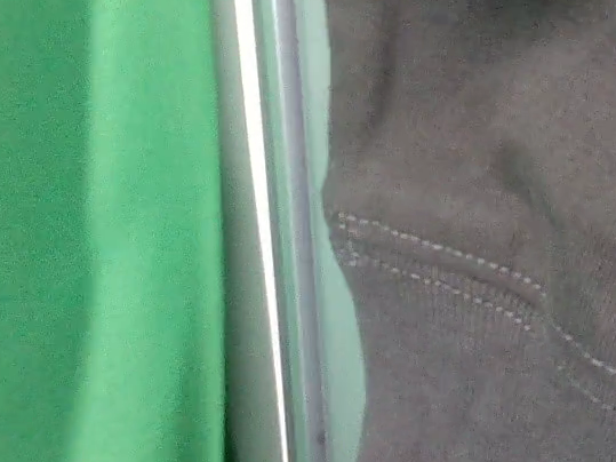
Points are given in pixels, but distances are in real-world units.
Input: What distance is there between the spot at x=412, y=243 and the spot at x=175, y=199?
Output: 6.5 cm
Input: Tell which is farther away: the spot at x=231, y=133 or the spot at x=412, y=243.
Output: the spot at x=231, y=133
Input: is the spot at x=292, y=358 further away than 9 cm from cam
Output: yes
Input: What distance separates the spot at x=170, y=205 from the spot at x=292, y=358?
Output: 3.9 cm
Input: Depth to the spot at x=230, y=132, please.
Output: 20.4 cm
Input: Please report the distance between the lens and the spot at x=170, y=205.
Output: 21.3 cm
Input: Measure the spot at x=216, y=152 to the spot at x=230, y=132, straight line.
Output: 0.8 cm
